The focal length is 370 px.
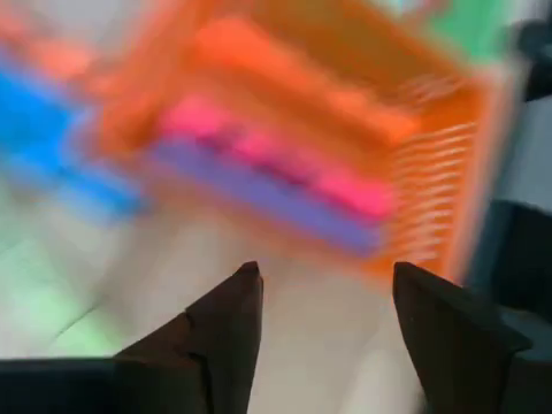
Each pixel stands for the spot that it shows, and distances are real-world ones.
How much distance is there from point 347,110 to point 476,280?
0.14 meters

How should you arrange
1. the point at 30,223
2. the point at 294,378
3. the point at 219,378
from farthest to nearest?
the point at 294,378 → the point at 30,223 → the point at 219,378

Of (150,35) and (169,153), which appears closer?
(150,35)

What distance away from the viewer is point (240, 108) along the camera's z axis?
19.2cm

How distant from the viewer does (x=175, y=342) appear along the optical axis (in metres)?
0.06

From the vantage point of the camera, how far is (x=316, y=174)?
7.97 inches

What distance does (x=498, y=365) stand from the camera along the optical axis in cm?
5.9

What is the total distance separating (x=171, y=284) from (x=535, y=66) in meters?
0.30

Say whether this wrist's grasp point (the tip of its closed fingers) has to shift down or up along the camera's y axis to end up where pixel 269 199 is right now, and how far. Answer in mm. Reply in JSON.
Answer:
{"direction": "up", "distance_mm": 24}

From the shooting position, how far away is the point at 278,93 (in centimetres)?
20.0

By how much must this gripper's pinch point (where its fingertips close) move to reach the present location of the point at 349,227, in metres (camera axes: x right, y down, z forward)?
(0.026, -0.009, 0.094)

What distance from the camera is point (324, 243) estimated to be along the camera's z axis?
200 millimetres

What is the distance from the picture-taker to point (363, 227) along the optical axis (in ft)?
0.67

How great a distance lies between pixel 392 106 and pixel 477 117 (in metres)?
0.05

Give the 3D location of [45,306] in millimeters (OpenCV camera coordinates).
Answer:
(-97, 42, 158)

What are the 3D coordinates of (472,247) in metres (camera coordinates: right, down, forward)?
(0.129, 0.027, 0.239)

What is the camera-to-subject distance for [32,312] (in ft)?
0.51

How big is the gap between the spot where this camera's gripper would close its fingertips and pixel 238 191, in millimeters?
90

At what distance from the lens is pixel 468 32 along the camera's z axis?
0.671 feet

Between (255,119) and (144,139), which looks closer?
(144,139)

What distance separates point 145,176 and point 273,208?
0.06 metres

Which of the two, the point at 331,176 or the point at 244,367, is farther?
the point at 331,176

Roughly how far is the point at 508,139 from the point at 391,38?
0.488 feet

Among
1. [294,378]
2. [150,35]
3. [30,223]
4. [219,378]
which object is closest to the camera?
[219,378]

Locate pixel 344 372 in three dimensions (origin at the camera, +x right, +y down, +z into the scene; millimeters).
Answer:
(37, 89, 198)

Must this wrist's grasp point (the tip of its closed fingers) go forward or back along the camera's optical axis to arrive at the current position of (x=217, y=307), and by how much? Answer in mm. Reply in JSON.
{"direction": "back", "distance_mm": 32}
